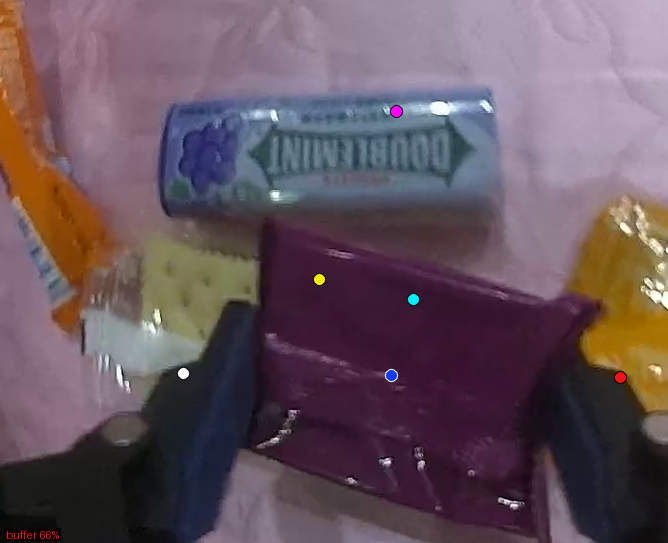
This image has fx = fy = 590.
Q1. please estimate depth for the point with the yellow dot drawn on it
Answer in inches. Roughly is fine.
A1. 5

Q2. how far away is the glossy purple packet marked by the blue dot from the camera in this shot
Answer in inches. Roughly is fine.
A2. 4

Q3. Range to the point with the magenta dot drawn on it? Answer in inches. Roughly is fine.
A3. 5

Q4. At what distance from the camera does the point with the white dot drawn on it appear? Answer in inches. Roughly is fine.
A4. 4

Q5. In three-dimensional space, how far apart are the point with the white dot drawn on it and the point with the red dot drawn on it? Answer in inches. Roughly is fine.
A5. 3

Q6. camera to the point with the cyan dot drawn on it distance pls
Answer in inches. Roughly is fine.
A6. 4

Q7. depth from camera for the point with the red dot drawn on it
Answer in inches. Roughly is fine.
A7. 4

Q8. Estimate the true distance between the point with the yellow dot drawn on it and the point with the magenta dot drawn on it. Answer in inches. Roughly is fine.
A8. 2

